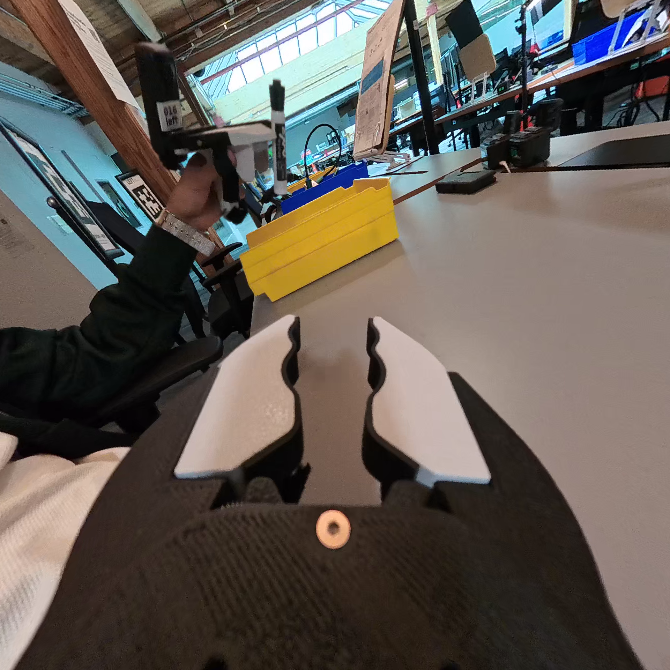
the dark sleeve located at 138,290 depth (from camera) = 39 centimeters
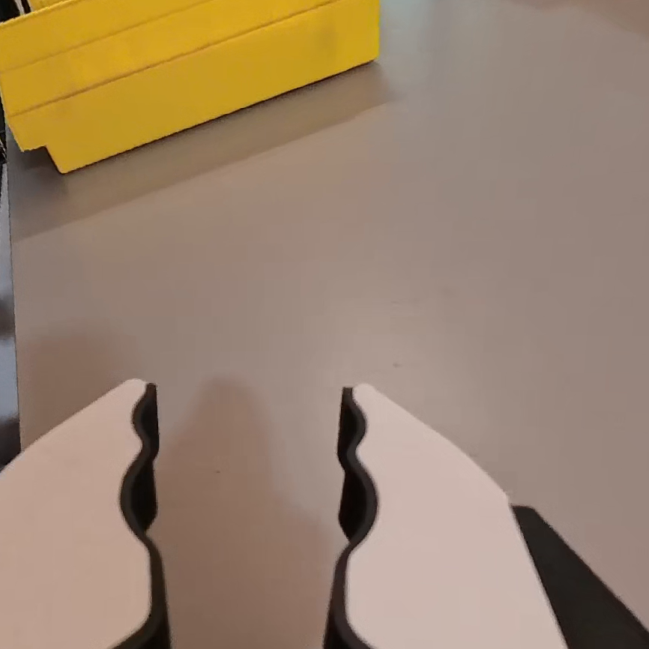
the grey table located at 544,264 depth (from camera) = 30 centimeters
